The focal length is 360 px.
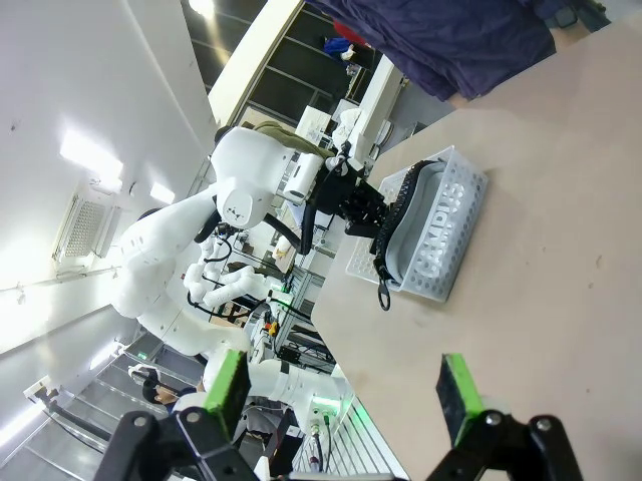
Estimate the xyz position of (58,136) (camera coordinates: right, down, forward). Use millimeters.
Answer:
(-1614, -681, 1748)

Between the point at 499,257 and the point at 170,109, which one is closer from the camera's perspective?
the point at 499,257

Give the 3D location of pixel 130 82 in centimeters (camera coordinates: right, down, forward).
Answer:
(-143.6, -124.3, 228.2)

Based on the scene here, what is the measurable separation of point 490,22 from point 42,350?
3.384 m

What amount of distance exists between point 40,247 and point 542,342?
2.680 metres

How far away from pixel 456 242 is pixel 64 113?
2274mm

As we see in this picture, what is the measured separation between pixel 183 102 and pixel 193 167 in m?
1.394

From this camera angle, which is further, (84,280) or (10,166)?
(84,280)

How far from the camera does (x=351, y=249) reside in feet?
3.445

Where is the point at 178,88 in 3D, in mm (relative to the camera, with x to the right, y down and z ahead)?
(-1396, -1547, 3118)

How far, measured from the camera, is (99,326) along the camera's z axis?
3371 millimetres

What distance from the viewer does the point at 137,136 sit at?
2.811 m

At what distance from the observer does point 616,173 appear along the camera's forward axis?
249 mm

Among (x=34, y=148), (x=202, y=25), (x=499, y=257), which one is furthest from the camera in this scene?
(x=202, y=25)

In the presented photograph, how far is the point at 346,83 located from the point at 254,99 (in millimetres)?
1537

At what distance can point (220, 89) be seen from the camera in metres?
5.069

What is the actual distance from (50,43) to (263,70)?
4401 millimetres

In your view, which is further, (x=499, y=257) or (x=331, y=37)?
(x=331, y=37)

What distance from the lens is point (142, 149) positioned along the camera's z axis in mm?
3017

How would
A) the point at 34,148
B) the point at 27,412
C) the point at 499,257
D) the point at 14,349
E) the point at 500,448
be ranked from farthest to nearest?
1. the point at 27,412
2. the point at 14,349
3. the point at 34,148
4. the point at 499,257
5. the point at 500,448

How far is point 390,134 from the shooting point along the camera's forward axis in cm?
349.5

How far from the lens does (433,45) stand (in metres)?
0.536

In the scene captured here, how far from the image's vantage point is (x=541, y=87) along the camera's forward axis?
1.346ft
